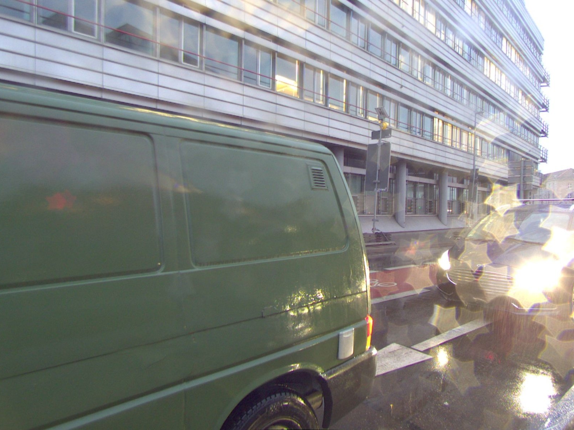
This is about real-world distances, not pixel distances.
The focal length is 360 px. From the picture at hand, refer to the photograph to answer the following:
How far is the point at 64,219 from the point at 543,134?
57.9 metres

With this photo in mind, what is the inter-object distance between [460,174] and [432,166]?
517cm

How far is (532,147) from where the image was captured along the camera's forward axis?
3893 centimetres

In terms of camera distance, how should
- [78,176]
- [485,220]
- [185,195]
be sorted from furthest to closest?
[485,220], [185,195], [78,176]

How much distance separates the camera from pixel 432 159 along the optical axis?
22306 mm

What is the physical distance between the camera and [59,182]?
1.20 m

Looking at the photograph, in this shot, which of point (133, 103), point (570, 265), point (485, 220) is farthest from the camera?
point (485, 220)

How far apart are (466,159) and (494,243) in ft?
75.9

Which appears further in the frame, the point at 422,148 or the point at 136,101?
the point at 422,148

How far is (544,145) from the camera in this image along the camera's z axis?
42995 millimetres

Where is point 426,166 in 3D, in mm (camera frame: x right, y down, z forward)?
(9635, -3249, 24367)

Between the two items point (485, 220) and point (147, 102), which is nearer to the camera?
point (147, 102)

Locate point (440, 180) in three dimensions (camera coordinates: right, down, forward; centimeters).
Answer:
(1108, -242, 2544)

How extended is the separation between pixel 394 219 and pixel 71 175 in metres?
21.0

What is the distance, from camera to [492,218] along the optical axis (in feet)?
23.2

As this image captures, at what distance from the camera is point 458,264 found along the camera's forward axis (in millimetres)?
5171

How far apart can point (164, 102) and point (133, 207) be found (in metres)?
0.48

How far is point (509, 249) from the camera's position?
498 centimetres

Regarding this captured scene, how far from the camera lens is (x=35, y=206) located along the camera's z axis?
1.03m

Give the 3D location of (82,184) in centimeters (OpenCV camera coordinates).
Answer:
(-63, -9, 113)

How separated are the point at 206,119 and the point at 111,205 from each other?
0.62m

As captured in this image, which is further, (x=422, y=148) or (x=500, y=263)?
(x=422, y=148)

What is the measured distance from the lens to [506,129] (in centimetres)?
3199
